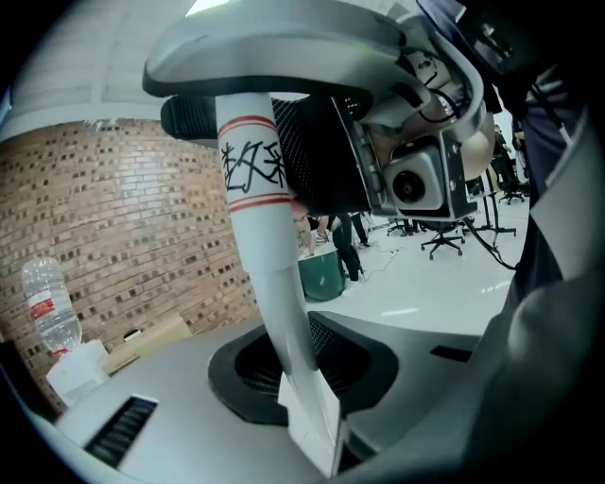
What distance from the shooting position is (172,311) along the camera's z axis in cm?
75.5

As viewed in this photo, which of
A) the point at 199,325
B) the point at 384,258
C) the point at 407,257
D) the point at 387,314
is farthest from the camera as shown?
the point at 384,258

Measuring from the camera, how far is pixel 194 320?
85.6 centimetres

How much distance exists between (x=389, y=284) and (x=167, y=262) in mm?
2189

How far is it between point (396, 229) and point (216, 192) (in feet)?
13.419

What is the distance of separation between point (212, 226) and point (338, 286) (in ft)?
5.086

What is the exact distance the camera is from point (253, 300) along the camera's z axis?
4.436 feet

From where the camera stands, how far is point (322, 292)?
1.635m

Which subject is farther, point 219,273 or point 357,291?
point 357,291

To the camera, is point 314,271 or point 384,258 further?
point 384,258

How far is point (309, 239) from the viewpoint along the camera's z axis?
2451 millimetres

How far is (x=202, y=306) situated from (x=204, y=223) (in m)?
0.709

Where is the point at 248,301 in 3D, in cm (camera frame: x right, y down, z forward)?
(-48.3, 64.1, 129.5)

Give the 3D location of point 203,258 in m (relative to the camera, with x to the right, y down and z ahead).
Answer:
(-0.785, 0.189, 1.069)

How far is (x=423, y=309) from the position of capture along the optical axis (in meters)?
0.898

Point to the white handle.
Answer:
(269, 256)

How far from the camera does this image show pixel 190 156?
1114 mm

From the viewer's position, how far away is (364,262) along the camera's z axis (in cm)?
238.6
